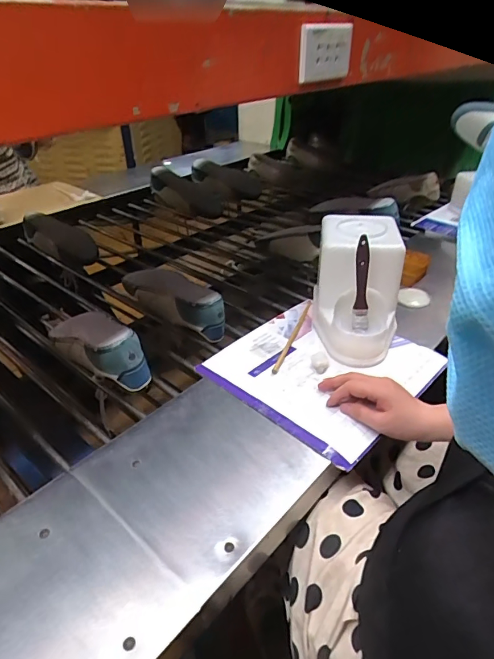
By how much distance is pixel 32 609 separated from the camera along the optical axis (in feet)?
1.363

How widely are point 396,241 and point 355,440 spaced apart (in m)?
0.329

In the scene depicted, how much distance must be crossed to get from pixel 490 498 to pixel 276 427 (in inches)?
13.84

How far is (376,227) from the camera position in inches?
29.87

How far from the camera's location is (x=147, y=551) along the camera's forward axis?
0.460 m

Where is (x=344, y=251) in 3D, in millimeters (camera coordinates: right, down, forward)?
(157, -125, 712)

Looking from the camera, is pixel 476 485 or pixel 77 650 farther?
pixel 77 650

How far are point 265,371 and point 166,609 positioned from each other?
354mm

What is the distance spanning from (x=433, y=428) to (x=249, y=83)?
519 millimetres

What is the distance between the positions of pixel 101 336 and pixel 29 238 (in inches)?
24.40

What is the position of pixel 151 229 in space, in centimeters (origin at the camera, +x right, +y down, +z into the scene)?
(-31.0, -32.4, 142.7)

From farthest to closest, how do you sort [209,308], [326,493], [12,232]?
[12,232]
[209,308]
[326,493]

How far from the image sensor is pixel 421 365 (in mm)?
708

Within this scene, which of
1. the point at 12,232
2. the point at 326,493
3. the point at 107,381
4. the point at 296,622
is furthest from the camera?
the point at 12,232

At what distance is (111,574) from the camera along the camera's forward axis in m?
0.443

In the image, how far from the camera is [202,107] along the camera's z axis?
1.842 feet

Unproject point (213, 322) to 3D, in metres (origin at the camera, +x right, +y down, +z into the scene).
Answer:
(-0.064, -0.012, 0.829)

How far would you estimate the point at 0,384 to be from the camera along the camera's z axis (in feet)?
3.900

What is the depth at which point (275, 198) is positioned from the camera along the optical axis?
1882mm

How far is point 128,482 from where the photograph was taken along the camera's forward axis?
1.719ft

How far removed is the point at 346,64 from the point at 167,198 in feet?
3.002

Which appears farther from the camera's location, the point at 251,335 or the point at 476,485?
the point at 251,335

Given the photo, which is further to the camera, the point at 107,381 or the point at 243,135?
the point at 243,135
